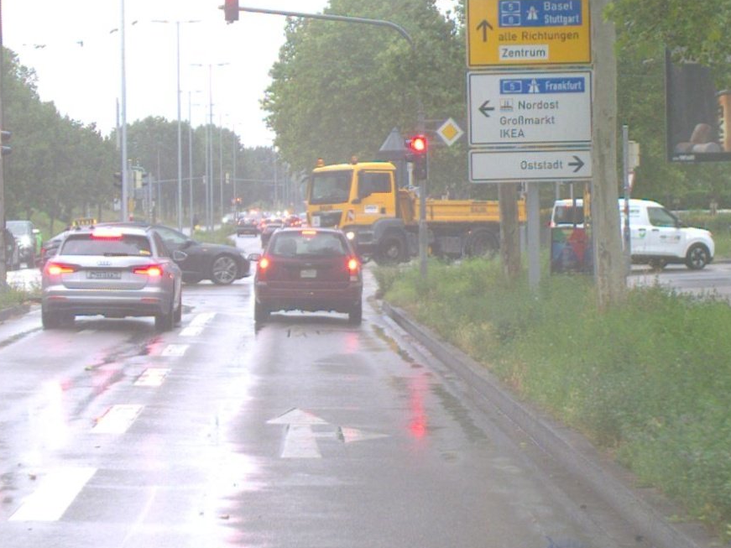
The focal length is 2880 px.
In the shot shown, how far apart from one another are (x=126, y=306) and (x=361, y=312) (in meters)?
5.83

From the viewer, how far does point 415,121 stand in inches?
1766

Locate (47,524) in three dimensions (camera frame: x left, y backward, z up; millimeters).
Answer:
(1617, -14616, -1267)

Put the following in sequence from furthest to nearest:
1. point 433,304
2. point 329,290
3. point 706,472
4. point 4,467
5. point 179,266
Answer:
point 433,304 → point 329,290 → point 179,266 → point 4,467 → point 706,472

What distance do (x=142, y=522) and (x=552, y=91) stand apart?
30266 millimetres

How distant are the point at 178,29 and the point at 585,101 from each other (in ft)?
21.0

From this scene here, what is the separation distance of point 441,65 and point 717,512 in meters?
35.6

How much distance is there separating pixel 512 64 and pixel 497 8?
884 mm

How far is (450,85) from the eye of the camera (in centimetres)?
4850

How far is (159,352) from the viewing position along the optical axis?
131 feet

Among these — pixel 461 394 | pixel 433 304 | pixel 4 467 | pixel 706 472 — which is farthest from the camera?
pixel 461 394

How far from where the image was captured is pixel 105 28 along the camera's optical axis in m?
44.4

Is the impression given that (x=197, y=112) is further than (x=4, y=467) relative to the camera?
Yes

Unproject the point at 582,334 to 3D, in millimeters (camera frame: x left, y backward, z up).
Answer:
(-1841, -24489, -509)

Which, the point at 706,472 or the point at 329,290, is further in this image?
the point at 329,290

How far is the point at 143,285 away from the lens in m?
40.0

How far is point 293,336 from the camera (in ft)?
147

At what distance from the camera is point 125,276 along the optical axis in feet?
131

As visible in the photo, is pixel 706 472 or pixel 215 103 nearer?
pixel 706 472

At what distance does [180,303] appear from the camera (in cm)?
4005

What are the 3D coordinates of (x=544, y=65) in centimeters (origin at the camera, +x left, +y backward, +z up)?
(-278, -4463, 321)

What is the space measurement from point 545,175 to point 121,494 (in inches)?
1145

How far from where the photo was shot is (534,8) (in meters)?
44.6
